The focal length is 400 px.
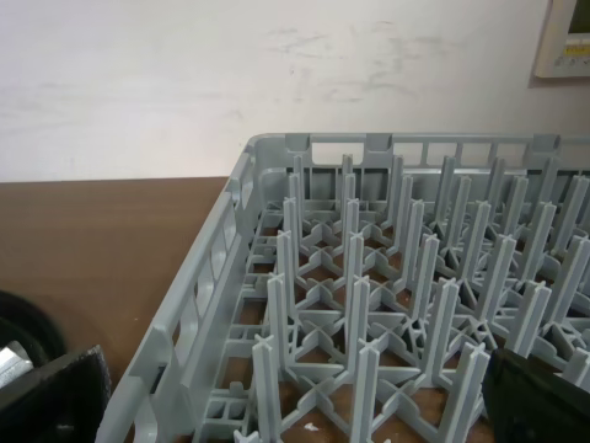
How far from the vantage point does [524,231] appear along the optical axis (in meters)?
0.434

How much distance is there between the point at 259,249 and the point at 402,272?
0.482ft

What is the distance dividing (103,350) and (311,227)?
0.776ft

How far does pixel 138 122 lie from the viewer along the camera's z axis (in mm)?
587

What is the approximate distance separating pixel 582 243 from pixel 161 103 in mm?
527

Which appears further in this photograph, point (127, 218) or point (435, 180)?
point (127, 218)

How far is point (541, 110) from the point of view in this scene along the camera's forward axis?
57.9cm

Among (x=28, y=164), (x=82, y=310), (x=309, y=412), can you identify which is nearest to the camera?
(x=309, y=412)

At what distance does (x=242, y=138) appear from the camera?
59.9cm

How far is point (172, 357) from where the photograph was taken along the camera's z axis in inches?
8.39

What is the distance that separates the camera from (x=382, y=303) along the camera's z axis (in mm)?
352

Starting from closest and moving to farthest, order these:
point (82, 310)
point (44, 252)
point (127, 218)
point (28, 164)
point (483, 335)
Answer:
point (483, 335)
point (82, 310)
point (44, 252)
point (127, 218)
point (28, 164)

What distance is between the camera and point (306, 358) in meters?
0.305

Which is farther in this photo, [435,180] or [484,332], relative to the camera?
[435,180]

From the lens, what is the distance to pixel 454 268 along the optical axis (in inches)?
15.35

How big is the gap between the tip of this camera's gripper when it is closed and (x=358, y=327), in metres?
0.177

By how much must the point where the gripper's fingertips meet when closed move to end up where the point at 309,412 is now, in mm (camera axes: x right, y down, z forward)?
(10, 95, 176)

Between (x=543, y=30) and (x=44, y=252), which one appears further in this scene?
(x=543, y=30)

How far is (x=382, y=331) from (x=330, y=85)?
0.379m

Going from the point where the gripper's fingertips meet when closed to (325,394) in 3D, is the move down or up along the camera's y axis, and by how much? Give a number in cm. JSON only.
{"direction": "down", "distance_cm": 8.2}

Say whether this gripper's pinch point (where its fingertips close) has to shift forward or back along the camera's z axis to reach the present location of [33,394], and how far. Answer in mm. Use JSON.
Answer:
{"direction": "back", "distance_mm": 26}

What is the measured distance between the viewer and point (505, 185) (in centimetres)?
47.0

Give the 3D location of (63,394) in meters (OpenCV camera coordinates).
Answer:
(-0.045, 0.034, 0.077)

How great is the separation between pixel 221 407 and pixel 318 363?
7.3 cm

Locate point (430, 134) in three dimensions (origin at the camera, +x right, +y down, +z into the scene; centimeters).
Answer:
(16.5, -10.5, 48.2)

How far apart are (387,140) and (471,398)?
319mm

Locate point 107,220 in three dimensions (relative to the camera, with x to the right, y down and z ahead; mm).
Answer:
(-243, -1, 516)
